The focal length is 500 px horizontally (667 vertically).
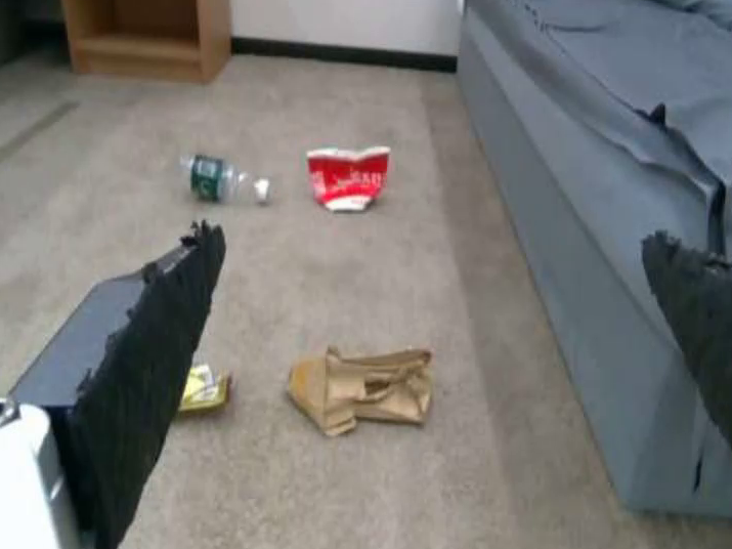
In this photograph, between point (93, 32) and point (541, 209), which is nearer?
point (541, 209)

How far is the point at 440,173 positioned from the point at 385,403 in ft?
2.11

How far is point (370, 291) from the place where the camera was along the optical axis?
814 millimetres

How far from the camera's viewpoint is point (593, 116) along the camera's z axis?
0.59 m

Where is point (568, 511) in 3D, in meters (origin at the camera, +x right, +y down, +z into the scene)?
(0.221, 0.193, 0.539)

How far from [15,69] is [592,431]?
1720mm

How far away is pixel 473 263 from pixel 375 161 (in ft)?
0.85

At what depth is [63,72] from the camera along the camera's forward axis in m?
1.53

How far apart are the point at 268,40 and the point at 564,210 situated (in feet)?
4.62

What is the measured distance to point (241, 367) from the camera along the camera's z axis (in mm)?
673

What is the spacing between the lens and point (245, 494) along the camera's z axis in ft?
1.77

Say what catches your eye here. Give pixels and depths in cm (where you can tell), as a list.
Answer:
- red-white carton (346, 179): 101.0 cm
- clear bottle (221, 179)

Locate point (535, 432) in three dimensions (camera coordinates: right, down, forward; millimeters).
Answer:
(212, 147, 616)

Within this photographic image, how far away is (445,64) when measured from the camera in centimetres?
181.9

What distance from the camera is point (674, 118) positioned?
44.6 cm

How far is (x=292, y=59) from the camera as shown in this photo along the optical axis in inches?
71.41

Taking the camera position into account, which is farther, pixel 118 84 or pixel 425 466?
pixel 118 84

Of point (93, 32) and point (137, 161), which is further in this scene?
point (93, 32)
